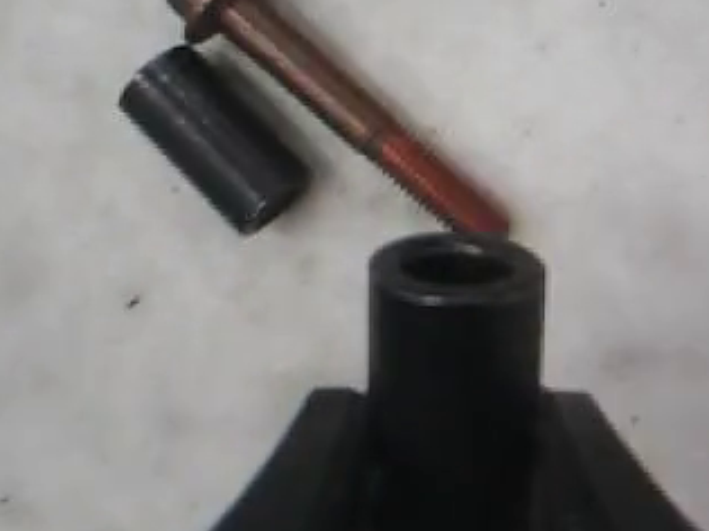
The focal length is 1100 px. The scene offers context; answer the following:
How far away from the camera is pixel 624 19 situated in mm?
178

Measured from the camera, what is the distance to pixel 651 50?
7.01 inches

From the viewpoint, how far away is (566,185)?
18.7cm

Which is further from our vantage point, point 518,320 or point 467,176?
point 467,176

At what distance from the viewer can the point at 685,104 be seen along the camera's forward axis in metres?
0.178

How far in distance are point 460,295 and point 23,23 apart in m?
0.134

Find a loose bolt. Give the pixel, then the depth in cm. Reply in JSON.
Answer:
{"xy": [331, 113], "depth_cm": 18.6}

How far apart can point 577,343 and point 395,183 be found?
42mm

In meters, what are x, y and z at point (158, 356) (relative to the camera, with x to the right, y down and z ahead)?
(-0.036, 0.017, 0.213)

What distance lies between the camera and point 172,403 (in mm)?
214

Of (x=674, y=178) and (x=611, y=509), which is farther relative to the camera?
(x=674, y=178)

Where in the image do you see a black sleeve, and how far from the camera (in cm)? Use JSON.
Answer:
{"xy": [455, 394], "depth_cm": 10.6}

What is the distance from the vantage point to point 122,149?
0.680 feet

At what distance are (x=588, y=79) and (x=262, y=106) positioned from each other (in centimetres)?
5.8

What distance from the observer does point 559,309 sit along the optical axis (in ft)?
0.627

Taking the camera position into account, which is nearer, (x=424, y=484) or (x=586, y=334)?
(x=424, y=484)

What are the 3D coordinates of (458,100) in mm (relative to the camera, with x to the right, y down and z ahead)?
(18, -29, 189)

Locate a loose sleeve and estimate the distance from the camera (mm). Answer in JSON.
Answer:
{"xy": [212, 140], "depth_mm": 189}

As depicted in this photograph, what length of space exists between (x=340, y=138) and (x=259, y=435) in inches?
2.33

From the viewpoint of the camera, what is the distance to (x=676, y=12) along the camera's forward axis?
176mm
